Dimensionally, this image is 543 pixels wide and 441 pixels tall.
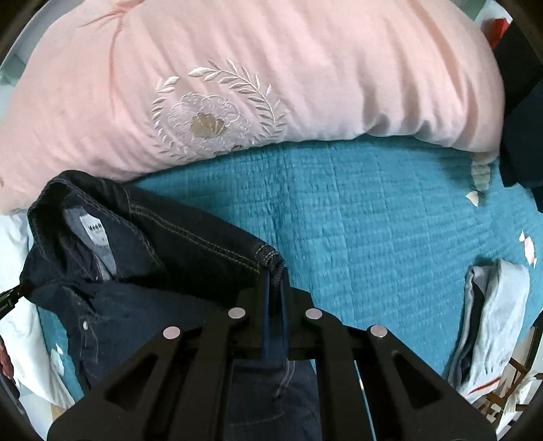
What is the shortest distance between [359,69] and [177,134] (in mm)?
188

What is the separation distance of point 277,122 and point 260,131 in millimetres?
20

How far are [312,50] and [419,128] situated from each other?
0.152 metres

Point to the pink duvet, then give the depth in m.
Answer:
[305, 68], 0.144 m

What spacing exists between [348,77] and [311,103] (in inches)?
1.77

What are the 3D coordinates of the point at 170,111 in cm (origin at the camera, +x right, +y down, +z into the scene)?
(-10.0, -10.9, 16.9)

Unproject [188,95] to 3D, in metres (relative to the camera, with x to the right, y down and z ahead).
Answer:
(-0.079, -0.120, 0.161)

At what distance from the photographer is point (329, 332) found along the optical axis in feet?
0.226

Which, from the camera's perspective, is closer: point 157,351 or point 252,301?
point 157,351

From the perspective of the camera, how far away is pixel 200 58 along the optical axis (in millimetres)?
143

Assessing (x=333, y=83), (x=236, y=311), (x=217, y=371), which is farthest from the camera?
(x=333, y=83)

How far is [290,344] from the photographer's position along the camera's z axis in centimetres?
6.9

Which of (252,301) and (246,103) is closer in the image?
(252,301)

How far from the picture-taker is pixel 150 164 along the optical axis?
0.207 metres

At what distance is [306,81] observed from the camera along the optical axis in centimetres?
15.1

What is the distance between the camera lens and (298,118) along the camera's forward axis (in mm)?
175

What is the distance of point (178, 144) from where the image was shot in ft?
0.632

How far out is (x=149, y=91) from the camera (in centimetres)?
15.5
